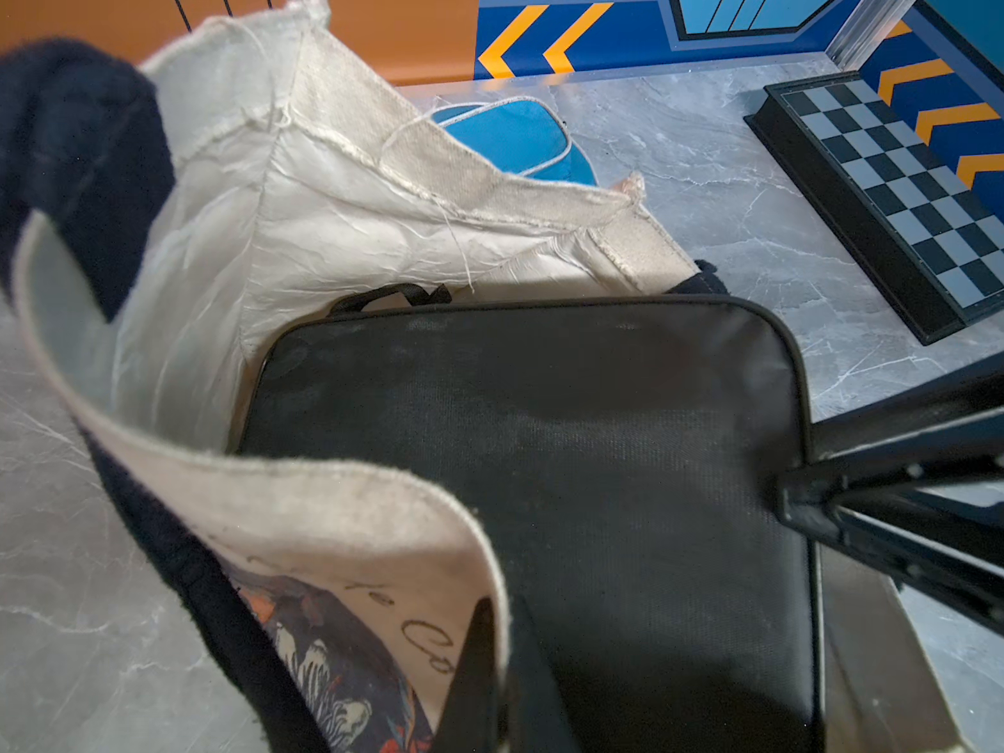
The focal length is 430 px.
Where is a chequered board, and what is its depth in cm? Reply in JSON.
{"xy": [976, 260], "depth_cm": 44.1}
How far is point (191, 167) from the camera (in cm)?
11.5
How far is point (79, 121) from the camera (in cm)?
7.1
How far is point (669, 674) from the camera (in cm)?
13.7
